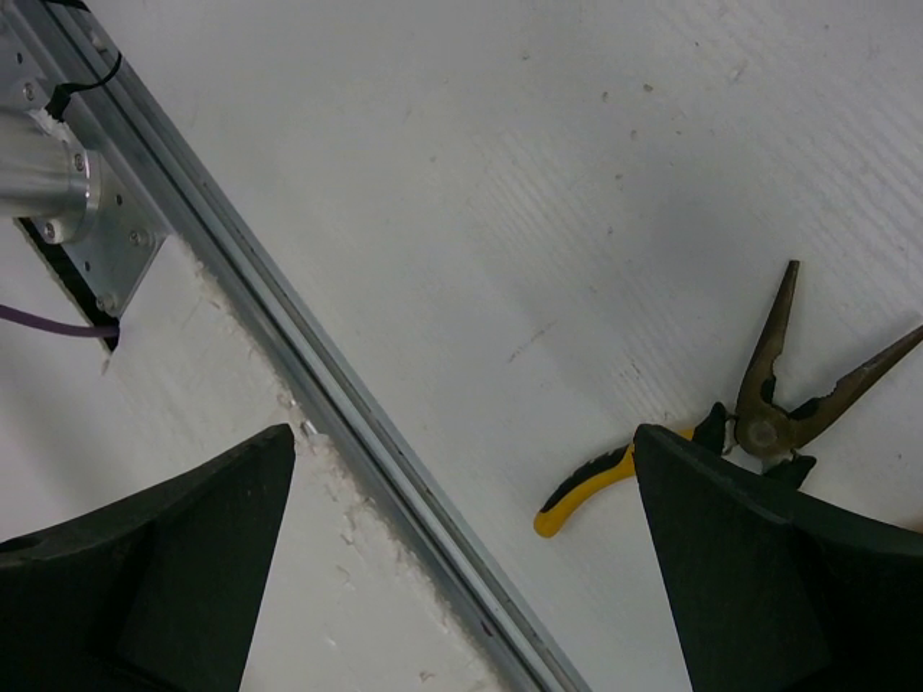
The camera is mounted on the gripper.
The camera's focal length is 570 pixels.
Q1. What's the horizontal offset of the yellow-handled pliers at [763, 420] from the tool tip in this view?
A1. 10.4 centimeters right.

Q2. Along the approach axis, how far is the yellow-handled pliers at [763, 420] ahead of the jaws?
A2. 2.9 centimeters.

